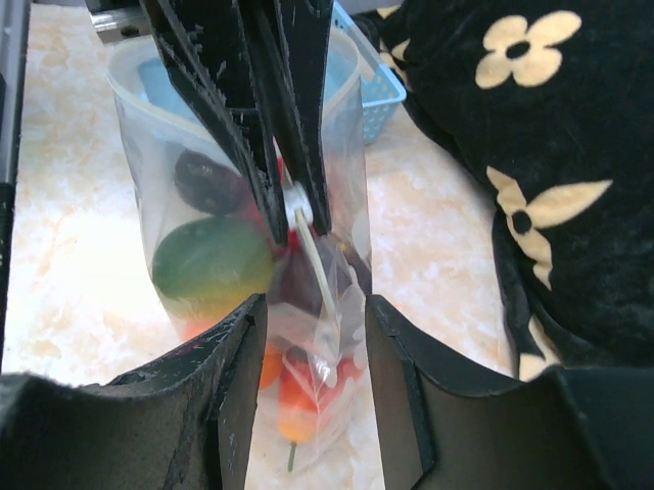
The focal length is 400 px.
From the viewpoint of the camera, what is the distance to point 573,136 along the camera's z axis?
1.292 feet

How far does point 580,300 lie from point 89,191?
506 mm

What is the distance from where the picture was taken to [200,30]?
9.2 cm

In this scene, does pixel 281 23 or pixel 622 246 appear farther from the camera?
pixel 622 246

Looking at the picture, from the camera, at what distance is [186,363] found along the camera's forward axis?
8.4 centimetres

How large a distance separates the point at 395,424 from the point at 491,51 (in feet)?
1.61

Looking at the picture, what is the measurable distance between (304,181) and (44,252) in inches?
13.37

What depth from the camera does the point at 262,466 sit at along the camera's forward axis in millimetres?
323

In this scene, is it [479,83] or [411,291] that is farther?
[479,83]

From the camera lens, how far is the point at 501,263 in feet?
1.59

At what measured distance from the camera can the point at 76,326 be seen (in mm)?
338

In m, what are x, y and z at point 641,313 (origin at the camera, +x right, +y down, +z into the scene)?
(0.291, 0.061, 0.367)

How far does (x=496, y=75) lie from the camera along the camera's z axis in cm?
45.5

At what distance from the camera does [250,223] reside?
18.2 cm

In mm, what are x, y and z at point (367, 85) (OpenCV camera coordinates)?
(52, -211, 516)

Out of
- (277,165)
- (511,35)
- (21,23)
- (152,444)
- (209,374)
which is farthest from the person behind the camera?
(21,23)

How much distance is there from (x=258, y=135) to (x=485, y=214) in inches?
18.86
